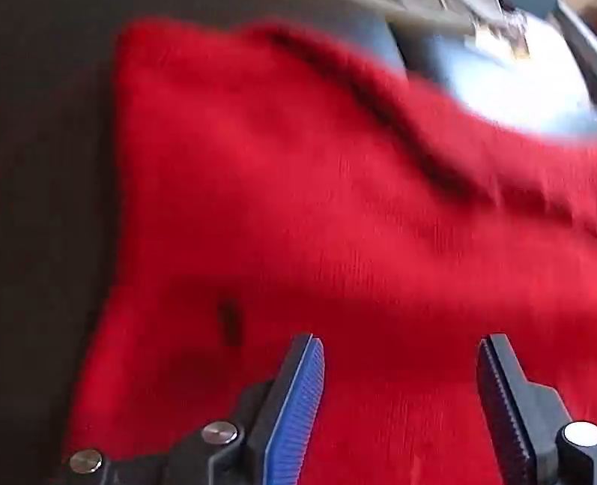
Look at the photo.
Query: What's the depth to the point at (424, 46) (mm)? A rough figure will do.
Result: 411 millimeters
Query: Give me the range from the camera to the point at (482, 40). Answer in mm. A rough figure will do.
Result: 712 millimeters
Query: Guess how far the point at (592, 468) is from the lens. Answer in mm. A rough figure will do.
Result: 63 millimeters
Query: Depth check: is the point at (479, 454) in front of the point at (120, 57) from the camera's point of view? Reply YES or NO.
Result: YES
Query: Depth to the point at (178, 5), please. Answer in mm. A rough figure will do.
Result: 302 millimeters
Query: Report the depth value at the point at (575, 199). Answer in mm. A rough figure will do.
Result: 274 millimeters
